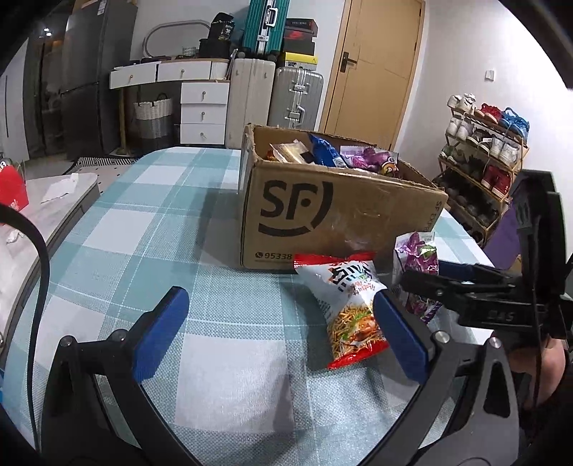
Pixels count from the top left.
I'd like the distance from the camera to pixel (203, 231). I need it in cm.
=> 21.6
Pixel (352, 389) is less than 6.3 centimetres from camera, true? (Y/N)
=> N.
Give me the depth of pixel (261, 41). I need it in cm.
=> 115.0
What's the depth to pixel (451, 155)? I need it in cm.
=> 125.3
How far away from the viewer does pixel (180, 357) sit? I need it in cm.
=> 11.3
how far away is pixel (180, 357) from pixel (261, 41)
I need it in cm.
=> 173.5
